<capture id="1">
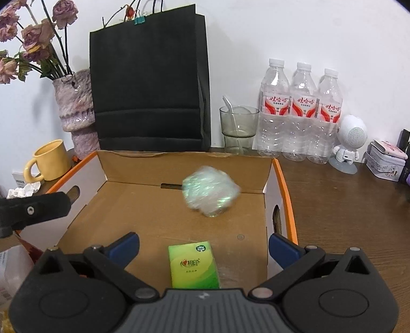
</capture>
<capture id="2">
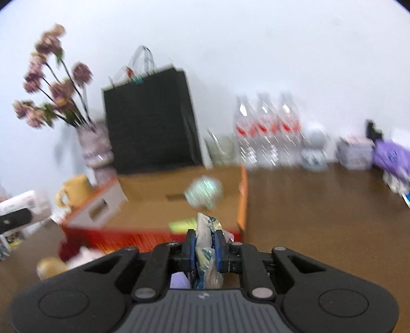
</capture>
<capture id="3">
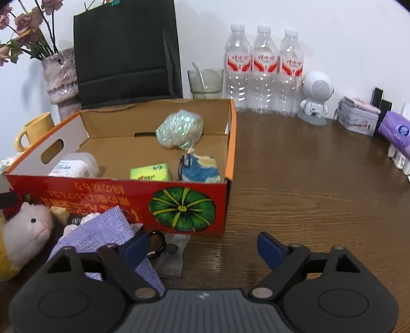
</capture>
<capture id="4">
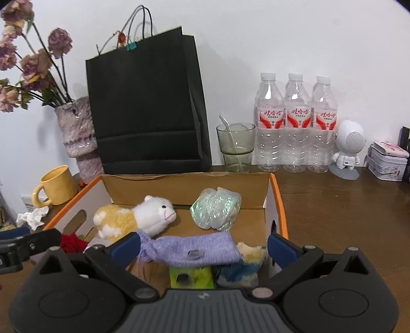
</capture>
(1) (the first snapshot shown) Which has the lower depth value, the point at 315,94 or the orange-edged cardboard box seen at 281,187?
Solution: Pretty sure it's the orange-edged cardboard box seen at 281,187.
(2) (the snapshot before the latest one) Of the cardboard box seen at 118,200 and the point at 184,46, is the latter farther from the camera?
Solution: yes
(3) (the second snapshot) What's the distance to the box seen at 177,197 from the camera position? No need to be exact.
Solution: The camera is 48 centimetres from the box seen at 177,197.
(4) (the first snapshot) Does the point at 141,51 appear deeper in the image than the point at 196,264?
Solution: yes
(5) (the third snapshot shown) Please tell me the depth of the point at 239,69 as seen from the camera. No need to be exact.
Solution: Around 42 centimetres.
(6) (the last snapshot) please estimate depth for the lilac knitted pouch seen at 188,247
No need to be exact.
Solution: Approximately 23 centimetres.
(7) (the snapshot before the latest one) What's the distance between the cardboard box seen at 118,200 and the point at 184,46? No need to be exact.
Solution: roughly 44 centimetres
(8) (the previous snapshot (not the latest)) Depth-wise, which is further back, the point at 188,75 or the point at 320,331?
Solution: It would be the point at 188,75.
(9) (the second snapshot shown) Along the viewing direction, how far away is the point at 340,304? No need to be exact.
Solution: Close to 4 centimetres.
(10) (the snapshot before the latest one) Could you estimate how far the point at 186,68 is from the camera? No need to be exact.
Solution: Depth: 49 centimetres.
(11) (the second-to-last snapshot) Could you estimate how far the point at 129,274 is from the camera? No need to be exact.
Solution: Its depth is about 6 centimetres.
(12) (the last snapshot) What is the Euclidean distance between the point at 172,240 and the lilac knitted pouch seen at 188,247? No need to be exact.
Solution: 3 centimetres or so.
